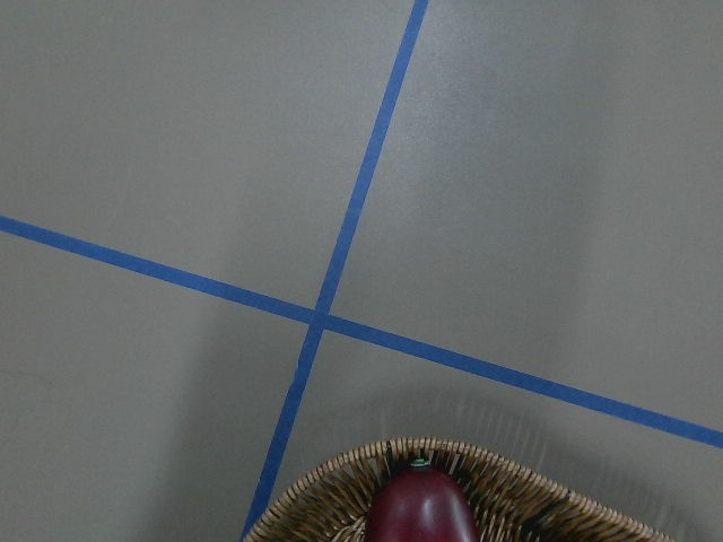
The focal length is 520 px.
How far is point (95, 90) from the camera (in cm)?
38.0
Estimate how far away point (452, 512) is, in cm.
27.6
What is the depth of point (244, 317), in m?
0.351
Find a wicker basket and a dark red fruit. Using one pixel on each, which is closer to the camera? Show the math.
Wicker basket: at (517, 505), depth: about 30.6 cm
Dark red fruit: at (423, 507), depth: about 27.6 cm
Depths: 27.6 < 30.6
Closer: dark red fruit
